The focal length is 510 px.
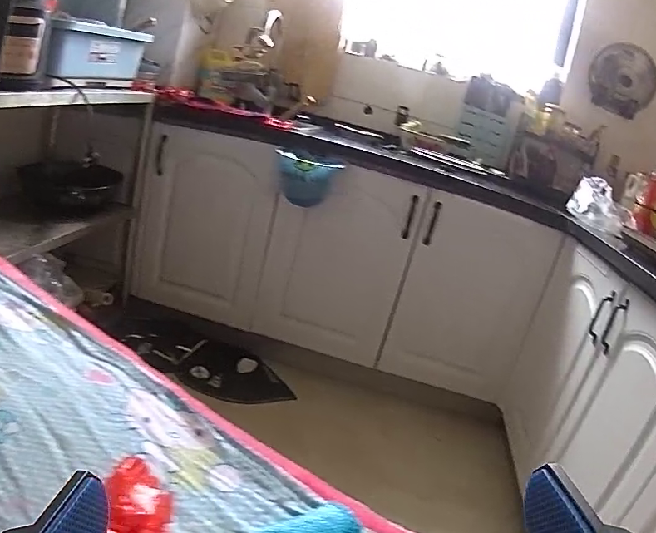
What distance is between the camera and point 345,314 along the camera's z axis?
154.2cm

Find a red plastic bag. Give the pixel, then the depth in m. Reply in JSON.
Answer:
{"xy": [132, 517], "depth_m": 0.236}

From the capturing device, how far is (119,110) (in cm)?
143.6

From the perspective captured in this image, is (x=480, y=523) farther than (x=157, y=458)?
Yes

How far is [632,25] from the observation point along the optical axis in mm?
1628

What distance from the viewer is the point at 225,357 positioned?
1556mm

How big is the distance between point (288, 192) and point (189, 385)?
612 millimetres

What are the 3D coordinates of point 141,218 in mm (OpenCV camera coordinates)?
(-584, -164, 1547)

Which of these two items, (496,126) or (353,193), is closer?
(353,193)

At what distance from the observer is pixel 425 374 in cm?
156.1

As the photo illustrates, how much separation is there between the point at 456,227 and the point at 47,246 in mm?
1074

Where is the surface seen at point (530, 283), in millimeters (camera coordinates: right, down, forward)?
(589, 38, 1418)

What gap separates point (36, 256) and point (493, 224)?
1.192 m

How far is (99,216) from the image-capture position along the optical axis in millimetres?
1329

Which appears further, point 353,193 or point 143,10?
point 143,10

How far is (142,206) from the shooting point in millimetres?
1531

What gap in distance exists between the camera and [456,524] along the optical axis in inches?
44.28

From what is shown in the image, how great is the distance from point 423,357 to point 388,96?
989mm
